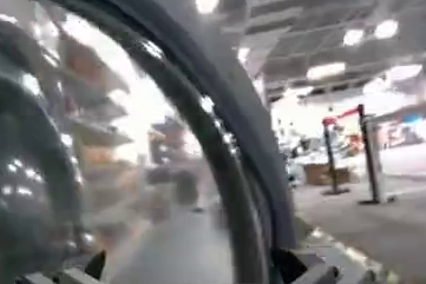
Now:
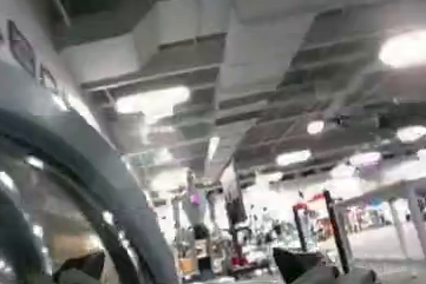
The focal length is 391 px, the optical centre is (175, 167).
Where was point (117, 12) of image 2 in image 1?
out of view
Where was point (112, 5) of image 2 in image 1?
out of view
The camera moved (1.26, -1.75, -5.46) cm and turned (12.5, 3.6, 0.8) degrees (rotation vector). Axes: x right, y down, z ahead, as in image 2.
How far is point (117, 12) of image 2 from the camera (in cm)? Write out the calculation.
Same point in image 1: out of view, so can't triangulate
Estimated depth ≈ 501.4 cm
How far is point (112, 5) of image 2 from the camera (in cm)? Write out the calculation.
Same point in image 1: out of view, so can't triangulate
Estimated depth ≈ 504.9 cm
